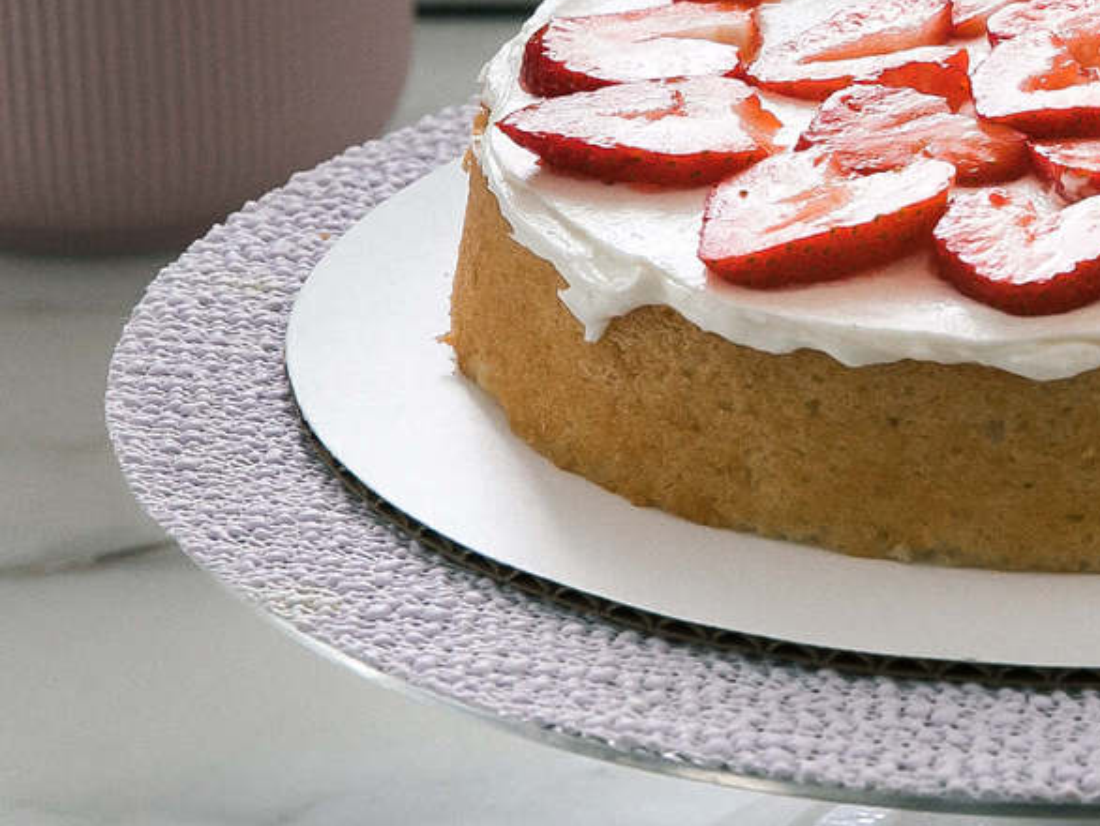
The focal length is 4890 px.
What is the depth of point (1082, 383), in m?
0.73
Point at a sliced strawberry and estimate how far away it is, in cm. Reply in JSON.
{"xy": [648, 132], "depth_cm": 78.8}
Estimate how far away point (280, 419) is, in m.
0.77
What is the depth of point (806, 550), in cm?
74.5
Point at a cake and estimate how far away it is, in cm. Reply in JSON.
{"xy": [1097, 224], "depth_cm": 74.8}
